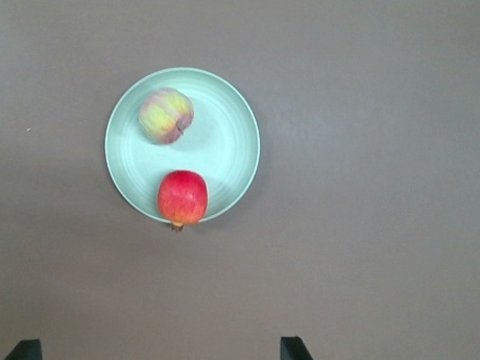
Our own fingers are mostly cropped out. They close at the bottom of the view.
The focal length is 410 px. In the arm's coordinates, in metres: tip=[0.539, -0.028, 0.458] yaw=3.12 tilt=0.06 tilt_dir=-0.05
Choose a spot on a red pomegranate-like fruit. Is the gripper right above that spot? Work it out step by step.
Red pomegranate-like fruit: at (183, 197)
Where the gripper would land: (193, 209)
Error right in the picture ≈ -0.014 m
Error up in the picture ≈ 0.017 m
Picture right, in the arm's axes = (cos(yaw), sin(yaw)) = (cos(3.12), sin(3.12)) = (-1.000, 0.022)
Picture up, in the arm's axes = (-sin(yaw), cos(yaw)) = (-0.022, -1.000)
Move = error right · picture right + error up · picture up = -0.014 · (-1.000, 0.022) + 0.017 · (-0.022, -1.000) = (0.014, -0.017) m
Target = tip + move = (0.539, -0.028) + (0.014, -0.017) = (0.553, -0.045) m
Distance to move = √(0.014² + (-0.017)²) = 0.022 m
Lined up (within 0.02 m)? 0.022 ≥ 0.02, so no
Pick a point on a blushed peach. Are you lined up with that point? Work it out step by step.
Blushed peach: at (166, 115)
Where the gripper would land: (193, 209)
Error right in the picture ≈ -0.035 m
Error up in the picture ≈ 0.127 m
Picture right, in the arm's axes = (cos(yaw), sin(yaw)) = (cos(3.12), sin(3.12)) = (-1.000, 0.022)
Picture up, in the arm's axes = (-sin(yaw), cos(yaw)) = (-0.022, -1.000)
Move = error right · picture right + error up · picture up = -0.035 · (-1.000, 0.022) + 0.127 · (-0.022, -1.000) = (0.032, -0.128) m
Target = tip + move = (0.539, -0.028) + (0.032, -0.128) = (0.571, -0.156) m
Distance to move = √(0.032² + (-0.128)²) = 0.132 m
Lined up (within 0.02 m)? 0.132 ≥ 0.02, so no
